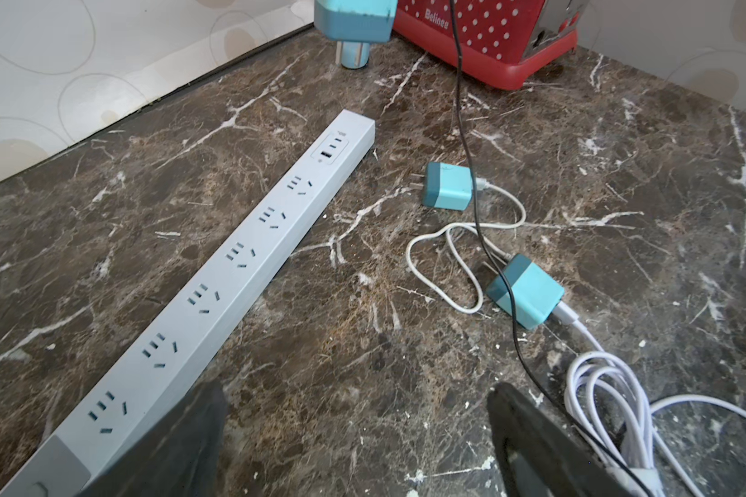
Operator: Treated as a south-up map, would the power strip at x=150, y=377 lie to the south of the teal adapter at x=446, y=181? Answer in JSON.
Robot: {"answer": "no"}
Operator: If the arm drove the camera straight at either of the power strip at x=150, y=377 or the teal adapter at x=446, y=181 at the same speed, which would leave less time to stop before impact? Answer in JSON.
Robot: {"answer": "the power strip"}
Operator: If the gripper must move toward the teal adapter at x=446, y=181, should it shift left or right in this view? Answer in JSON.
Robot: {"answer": "right"}
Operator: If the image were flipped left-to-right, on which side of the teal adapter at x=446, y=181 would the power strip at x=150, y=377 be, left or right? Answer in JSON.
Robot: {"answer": "right"}
